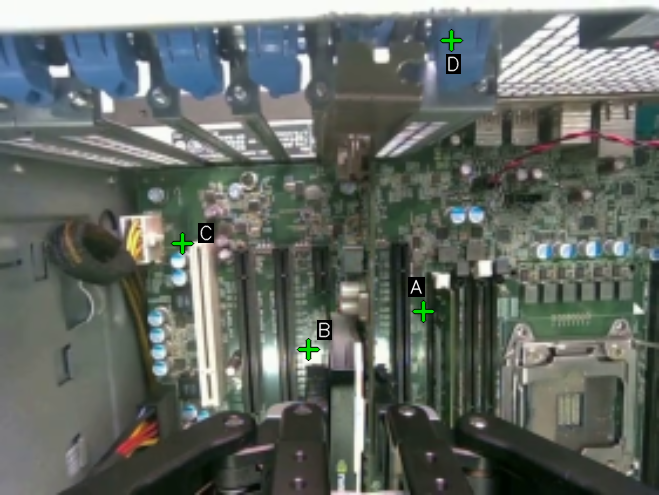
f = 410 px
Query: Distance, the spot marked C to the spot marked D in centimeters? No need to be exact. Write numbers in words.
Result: seventeen centimetres
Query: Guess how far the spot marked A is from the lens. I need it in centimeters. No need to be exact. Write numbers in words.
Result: twenty-two centimetres
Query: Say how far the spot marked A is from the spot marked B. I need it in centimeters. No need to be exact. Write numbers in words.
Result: seven centimetres
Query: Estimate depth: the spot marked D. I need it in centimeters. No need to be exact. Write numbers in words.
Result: nine centimetres
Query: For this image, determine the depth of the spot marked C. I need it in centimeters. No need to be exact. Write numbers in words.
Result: twenty-one centimetres
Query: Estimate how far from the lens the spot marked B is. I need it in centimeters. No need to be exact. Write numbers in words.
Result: twenty-two centimetres
